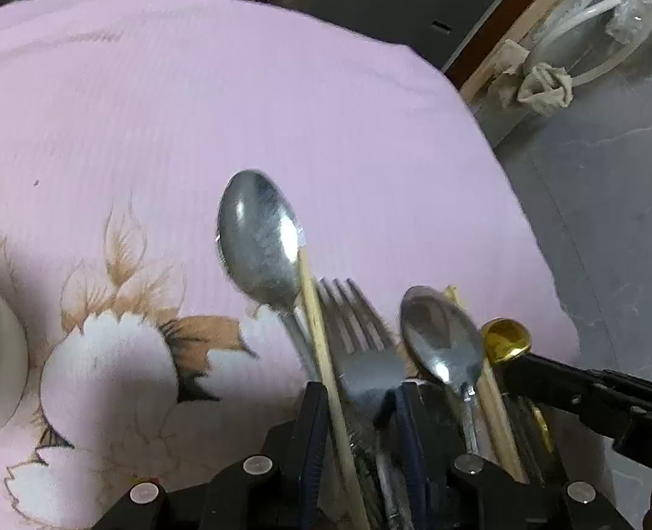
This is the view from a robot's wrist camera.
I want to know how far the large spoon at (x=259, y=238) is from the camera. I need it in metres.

0.145 metres

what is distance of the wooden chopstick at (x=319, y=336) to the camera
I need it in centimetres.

13.7 centimetres

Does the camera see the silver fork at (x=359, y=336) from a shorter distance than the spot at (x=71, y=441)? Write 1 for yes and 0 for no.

0

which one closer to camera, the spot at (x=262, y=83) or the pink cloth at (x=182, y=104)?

the pink cloth at (x=182, y=104)

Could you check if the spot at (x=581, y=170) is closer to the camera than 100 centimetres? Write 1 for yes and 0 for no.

1

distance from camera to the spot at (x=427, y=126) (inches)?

10.2 inches

